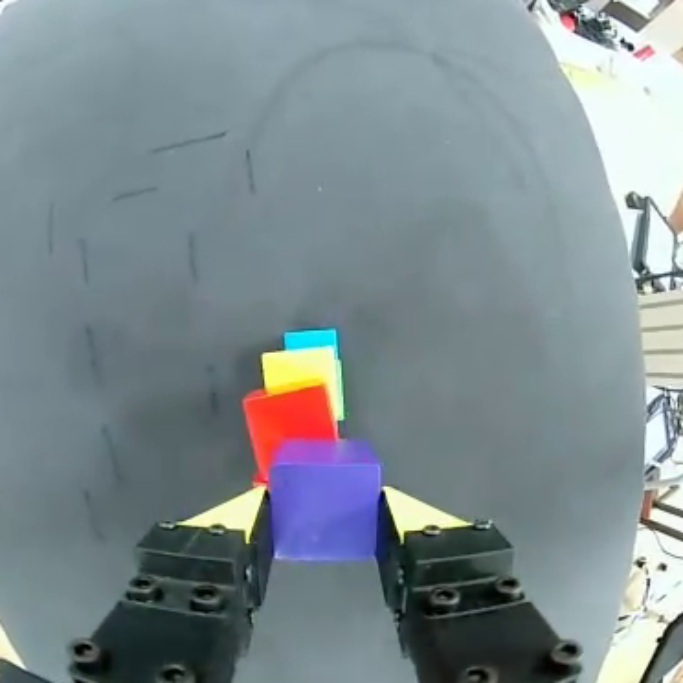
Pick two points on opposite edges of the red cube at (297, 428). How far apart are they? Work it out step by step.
Physical size ≈ 3.0 cm
Endpoints: (250, 438), (334, 422)
Size in pixels = √((334 − 250)² + (438 − 422)²) = 86 px
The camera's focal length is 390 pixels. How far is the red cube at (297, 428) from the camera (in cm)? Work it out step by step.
Distance from the camera = focal length × physical size / size in pixels = 390 × 3.0 / 86 = 13.6 cm
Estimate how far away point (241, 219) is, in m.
0.249
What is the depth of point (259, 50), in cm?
25.5
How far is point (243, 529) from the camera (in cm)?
8.5
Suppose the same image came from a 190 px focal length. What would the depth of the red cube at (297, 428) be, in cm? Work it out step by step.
Distance from the camera = focal length × physical size / size in pixels = 190 × 3.0 / 86 = 6.6 cm
